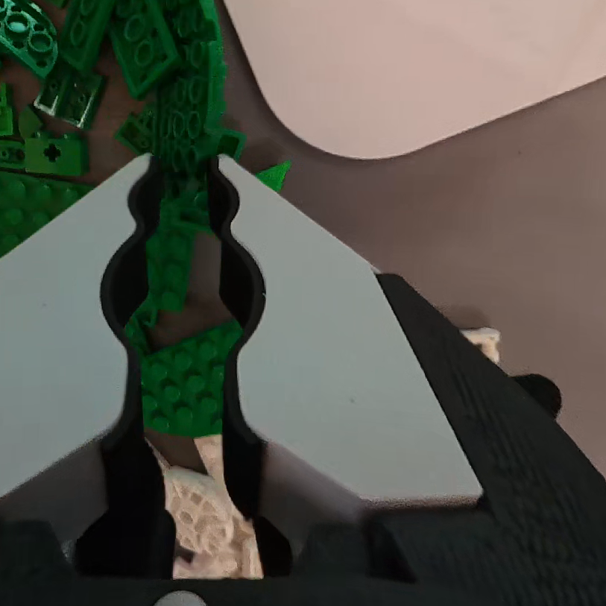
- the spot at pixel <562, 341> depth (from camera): 18 cm
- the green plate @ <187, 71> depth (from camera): 14 cm
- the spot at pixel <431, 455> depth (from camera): 8 cm
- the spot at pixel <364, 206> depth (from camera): 17 cm
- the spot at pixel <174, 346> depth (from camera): 17 cm
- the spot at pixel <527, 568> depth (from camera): 7 cm
